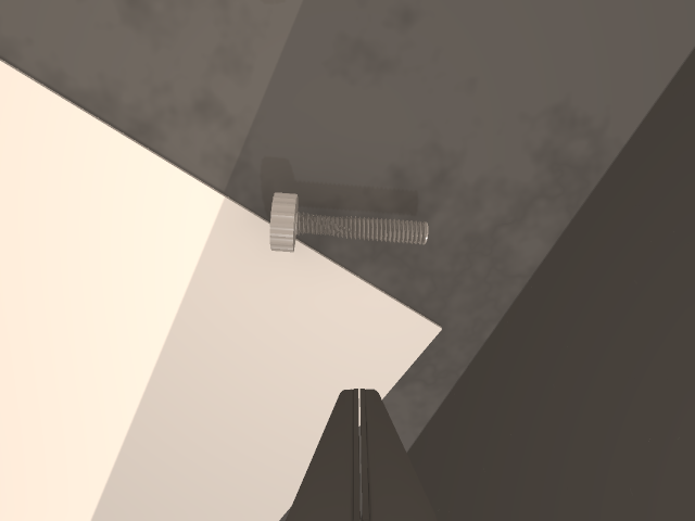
The Euclidean distance from the gripper fingertips to the bolt at pixel (336, 225) is 11.9 centimeters.
In this image, pixel (140, 135) sits on the gripper's left.
Along the gripper's pointing direction, pixel (159, 505) lies ahead of the fingertips by 13.0 centimeters.
The left/right gap between the gripper fingers and pixel (57, 233) measures 15.7 centimeters left.
The side-to-side move that centers the gripper on pixel (159, 505) is 13.5 centimeters left.
Only counting the approach direction, pixel (57, 233) is forward of the fingertip plane by 12.9 centimeters.
